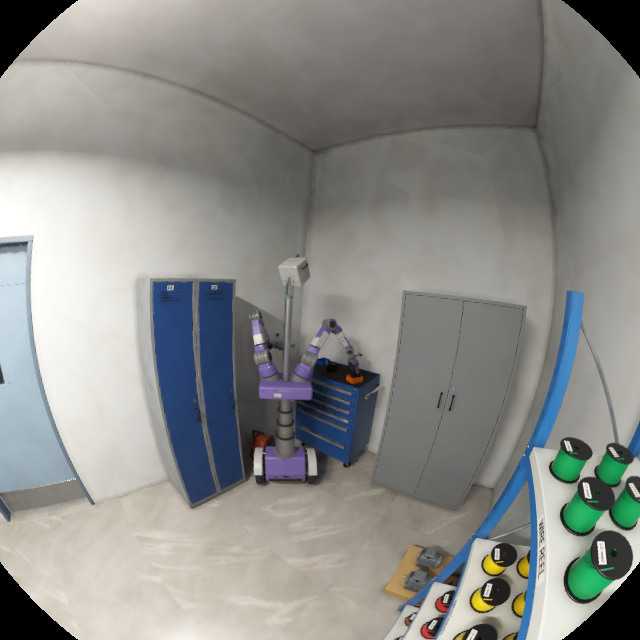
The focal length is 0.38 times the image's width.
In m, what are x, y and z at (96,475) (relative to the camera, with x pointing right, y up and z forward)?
(-1.783, -1.240, 1.036)

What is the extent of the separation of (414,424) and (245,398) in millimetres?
1640

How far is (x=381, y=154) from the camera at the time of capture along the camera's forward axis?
2058mm

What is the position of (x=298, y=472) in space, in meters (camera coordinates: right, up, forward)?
(-0.184, -1.304, 1.780)

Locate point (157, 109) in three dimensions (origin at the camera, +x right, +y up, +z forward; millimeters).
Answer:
(-1265, 1639, 1055)

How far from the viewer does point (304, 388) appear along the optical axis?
1649 mm

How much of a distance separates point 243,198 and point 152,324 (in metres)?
1.427

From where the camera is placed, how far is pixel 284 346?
1678 mm

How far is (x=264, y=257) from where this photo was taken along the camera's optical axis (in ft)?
7.493

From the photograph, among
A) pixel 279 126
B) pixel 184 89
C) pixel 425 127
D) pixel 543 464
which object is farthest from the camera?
pixel 279 126

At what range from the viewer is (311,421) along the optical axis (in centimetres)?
227.3

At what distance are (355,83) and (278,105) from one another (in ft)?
2.481

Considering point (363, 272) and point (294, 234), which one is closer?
point (363, 272)

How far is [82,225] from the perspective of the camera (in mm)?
933

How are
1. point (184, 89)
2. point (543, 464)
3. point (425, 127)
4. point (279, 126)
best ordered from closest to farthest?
point (543, 464) → point (184, 89) → point (425, 127) → point (279, 126)

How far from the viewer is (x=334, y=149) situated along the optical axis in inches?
93.66

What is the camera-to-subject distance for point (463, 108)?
1.251 meters

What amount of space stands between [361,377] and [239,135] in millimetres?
2543

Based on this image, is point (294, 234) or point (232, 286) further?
point (294, 234)

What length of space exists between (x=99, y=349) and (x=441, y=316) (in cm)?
237.6

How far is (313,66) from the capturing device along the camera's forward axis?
109.1cm

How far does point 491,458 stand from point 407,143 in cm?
319.2

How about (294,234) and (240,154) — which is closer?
(240,154)
